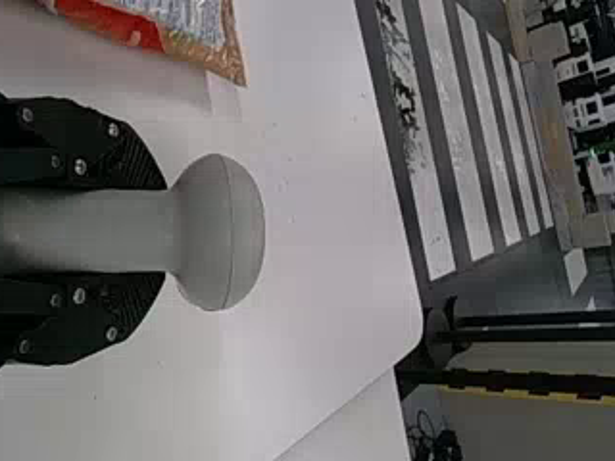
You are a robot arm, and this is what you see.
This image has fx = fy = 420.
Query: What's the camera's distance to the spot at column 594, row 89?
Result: About 25.1 feet
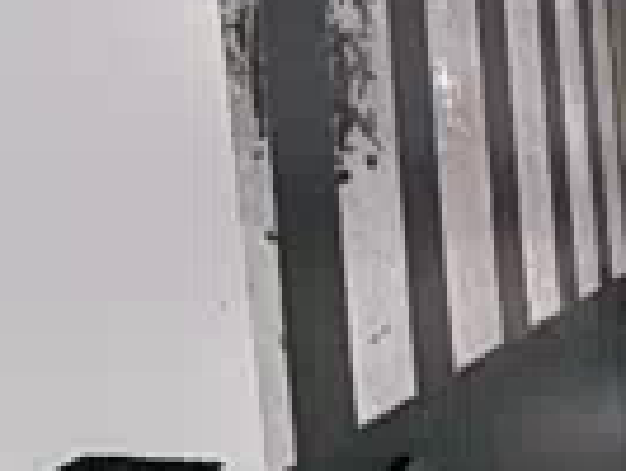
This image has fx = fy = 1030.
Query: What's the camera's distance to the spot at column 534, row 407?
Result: About 13.6 feet
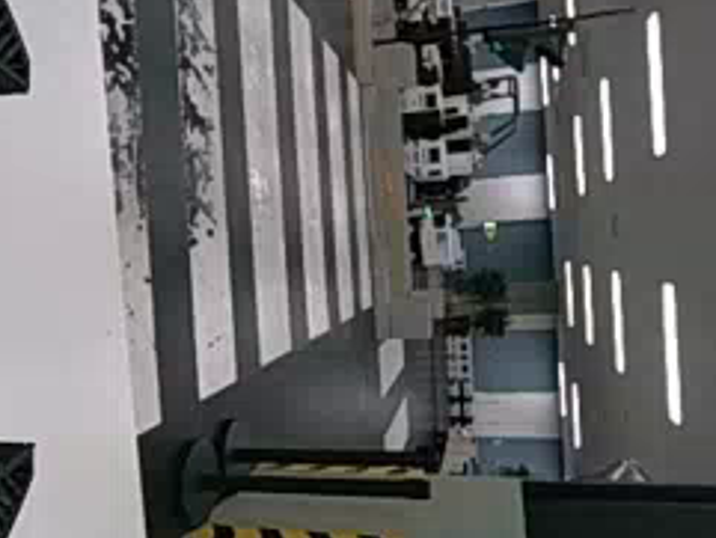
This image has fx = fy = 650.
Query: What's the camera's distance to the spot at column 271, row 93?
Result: About 12.1 feet
